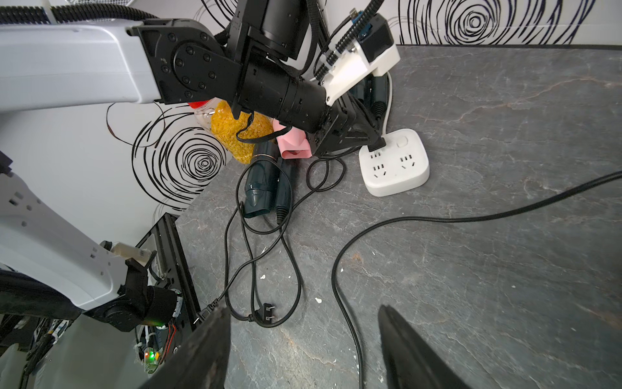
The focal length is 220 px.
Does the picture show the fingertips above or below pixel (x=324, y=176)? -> below
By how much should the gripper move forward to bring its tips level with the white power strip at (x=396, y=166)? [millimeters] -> 257
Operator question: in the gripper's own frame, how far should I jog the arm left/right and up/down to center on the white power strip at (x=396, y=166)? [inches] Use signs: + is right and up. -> (+5.5, -1.1)
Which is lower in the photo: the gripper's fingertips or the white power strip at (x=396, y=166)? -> the gripper's fingertips
